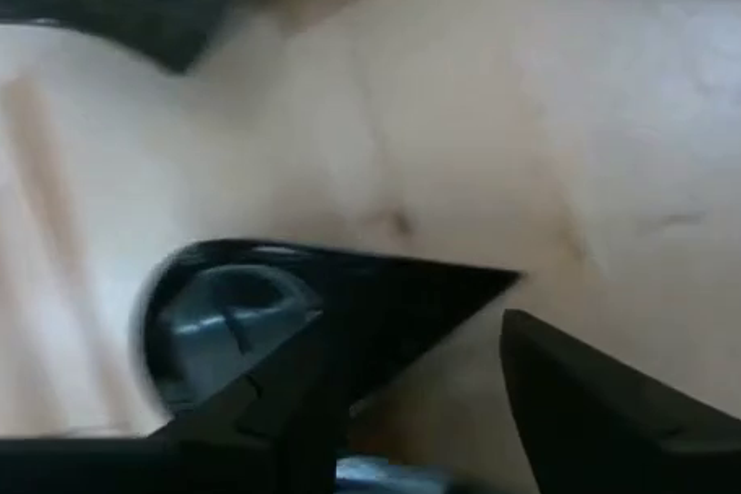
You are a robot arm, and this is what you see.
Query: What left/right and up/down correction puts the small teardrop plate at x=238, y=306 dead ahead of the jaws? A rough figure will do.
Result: 39 mm to the left, 4 mm up
